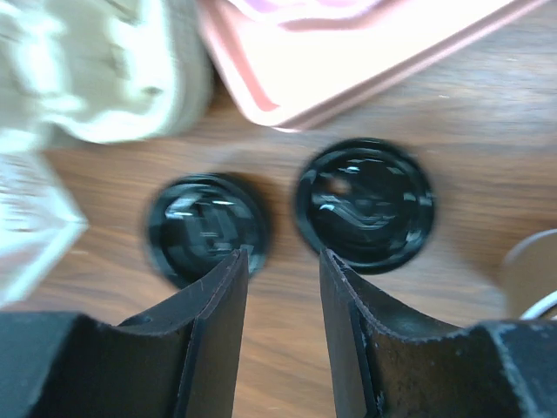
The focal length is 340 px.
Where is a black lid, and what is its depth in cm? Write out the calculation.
Position in the image: (364, 205)
Edge pixels: (302, 172), (428, 234)
Size in pixels = √((428 - 302)² + (234 - 172)²) = 140 px
Actual size ≈ 8.9 cm
Depth = focal length × actual size / size in pixels = 340 × 8.9 / 140 = 21.6 cm
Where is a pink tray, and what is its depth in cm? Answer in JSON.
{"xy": [292, 74], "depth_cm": 21.2}
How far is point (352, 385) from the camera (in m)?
0.079
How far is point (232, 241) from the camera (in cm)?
23.8
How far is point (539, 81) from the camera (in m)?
0.180
